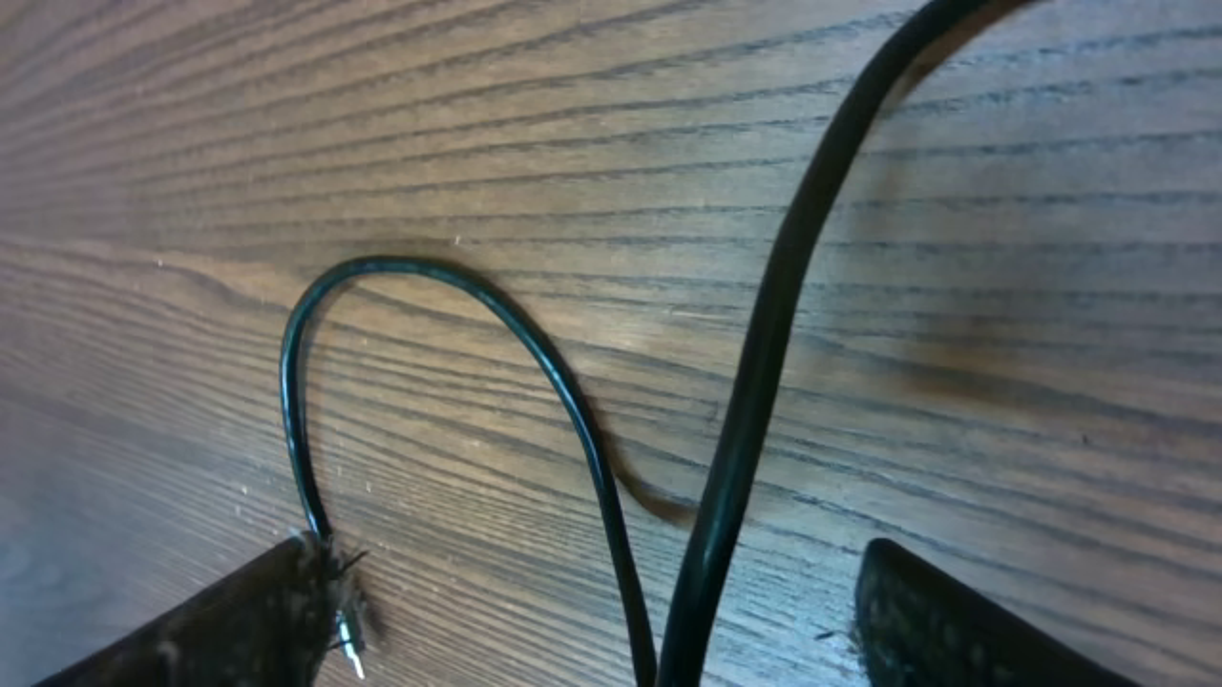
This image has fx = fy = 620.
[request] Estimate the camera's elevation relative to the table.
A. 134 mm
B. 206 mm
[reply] A. 134 mm
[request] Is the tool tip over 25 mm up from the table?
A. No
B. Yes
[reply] B. Yes
